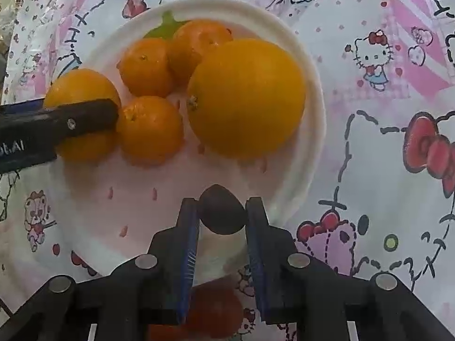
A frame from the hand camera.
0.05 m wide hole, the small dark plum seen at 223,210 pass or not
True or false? true
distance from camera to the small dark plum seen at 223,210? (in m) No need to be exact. about 0.12 m
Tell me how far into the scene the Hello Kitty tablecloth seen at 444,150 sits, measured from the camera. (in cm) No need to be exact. about 11 cm
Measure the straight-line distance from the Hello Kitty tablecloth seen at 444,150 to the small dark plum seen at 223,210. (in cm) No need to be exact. about 11 cm
